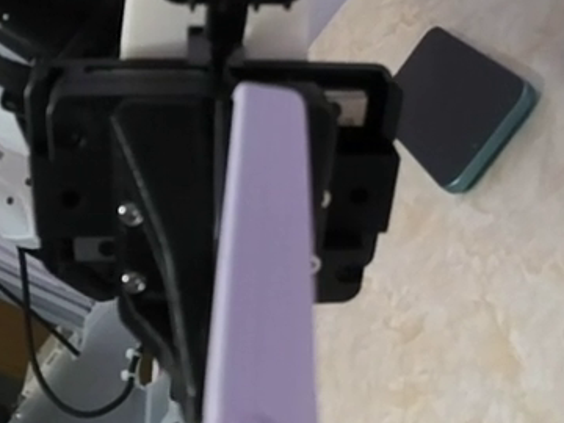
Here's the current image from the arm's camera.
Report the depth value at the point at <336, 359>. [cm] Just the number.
44.6
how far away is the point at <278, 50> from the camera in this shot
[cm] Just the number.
22.9
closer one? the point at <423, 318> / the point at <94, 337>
point at <423, 318>
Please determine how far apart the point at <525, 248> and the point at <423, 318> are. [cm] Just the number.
6.7
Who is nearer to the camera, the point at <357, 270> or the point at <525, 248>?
point at <357, 270>
